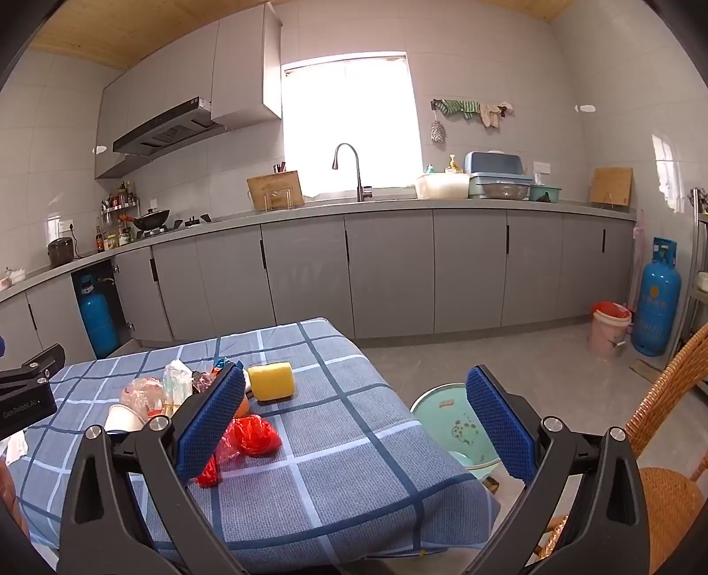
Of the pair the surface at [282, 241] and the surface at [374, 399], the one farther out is the surface at [282, 241].
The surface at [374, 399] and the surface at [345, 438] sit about 0.089 m from each other.
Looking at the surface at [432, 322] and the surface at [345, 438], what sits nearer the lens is the surface at [345, 438].
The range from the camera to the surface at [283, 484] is 0.243 m.
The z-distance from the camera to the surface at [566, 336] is 1.269 m.
